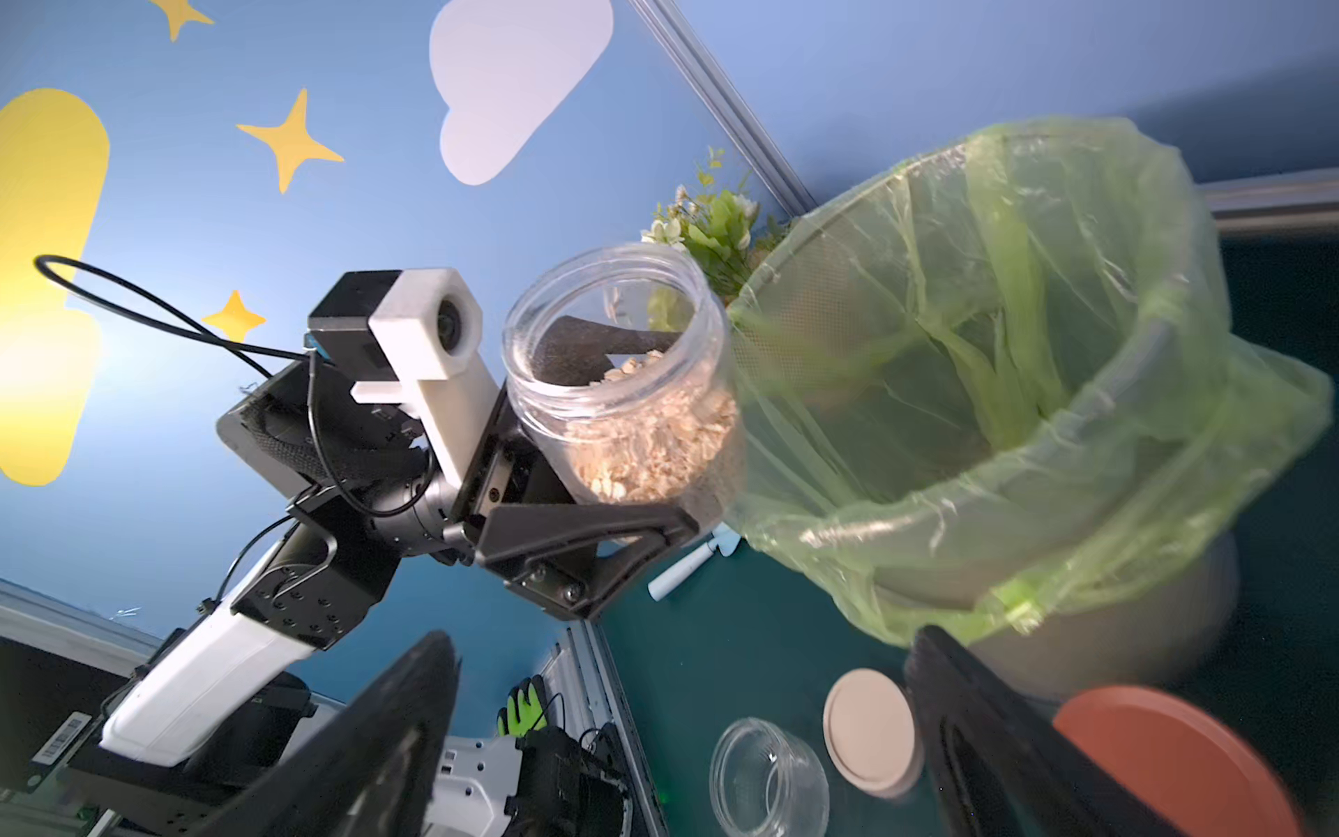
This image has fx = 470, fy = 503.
The distance between the lens and the jar located at (616, 344) is 191 mm.
To grasp the jar located at (616, 344), the gripper must open about 79 mm.
